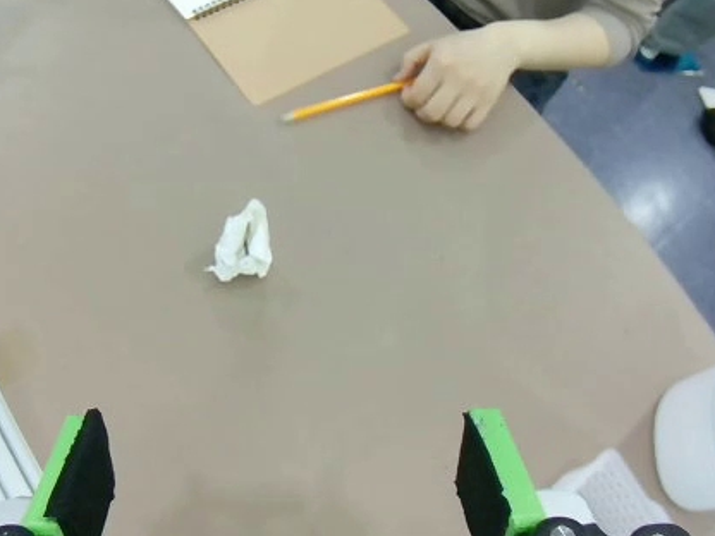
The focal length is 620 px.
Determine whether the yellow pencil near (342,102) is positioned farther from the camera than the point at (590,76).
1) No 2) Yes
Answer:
1
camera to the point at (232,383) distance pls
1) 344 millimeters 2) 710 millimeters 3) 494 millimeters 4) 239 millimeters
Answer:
3
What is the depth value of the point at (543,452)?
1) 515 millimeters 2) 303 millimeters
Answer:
1
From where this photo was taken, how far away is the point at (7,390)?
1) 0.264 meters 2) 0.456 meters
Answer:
2
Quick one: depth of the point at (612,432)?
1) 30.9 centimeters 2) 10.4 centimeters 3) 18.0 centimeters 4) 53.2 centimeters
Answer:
4
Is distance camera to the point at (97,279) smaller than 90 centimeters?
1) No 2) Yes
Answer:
2
